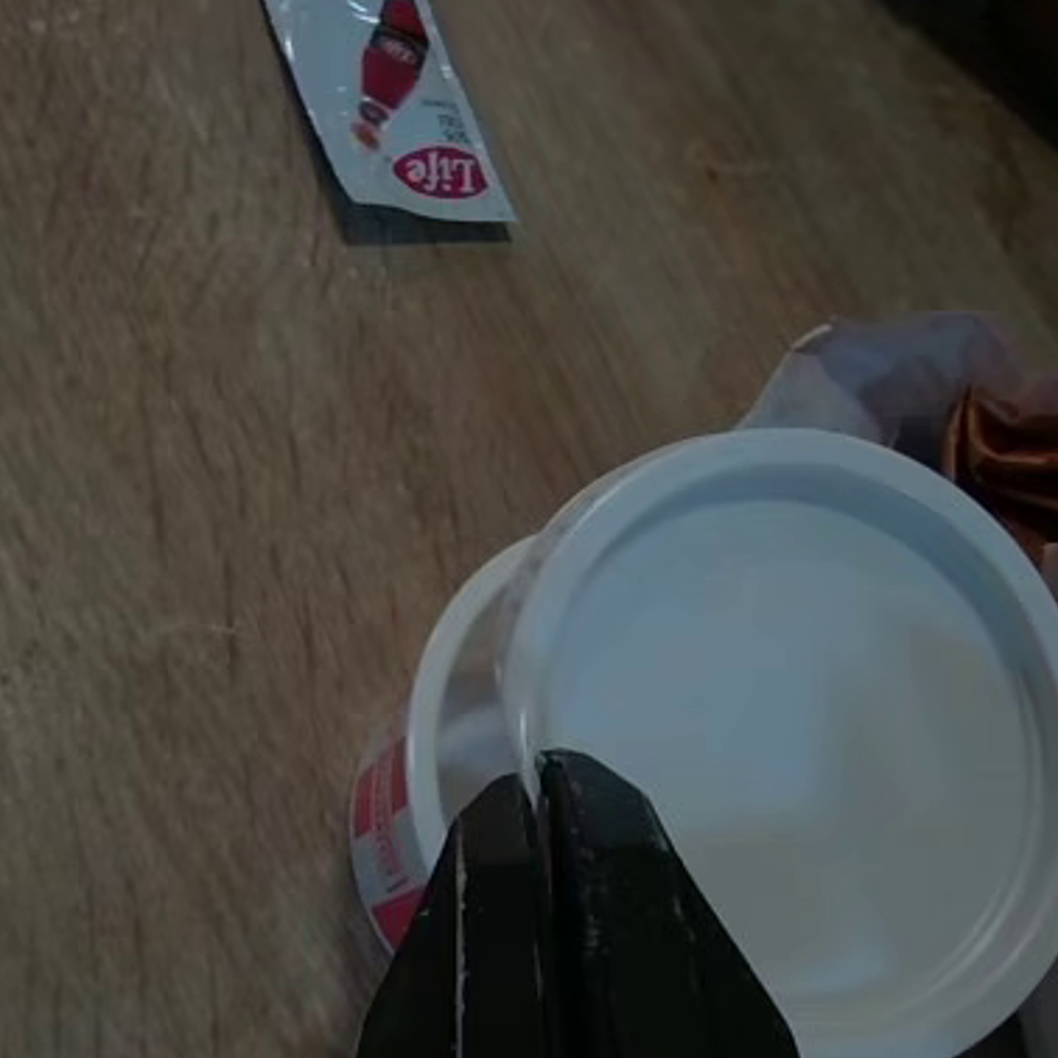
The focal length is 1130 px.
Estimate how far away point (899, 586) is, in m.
0.130
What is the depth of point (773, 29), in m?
0.317
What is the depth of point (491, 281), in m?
0.236
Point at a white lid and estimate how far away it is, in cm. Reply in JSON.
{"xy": [776, 622], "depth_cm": 12.5}
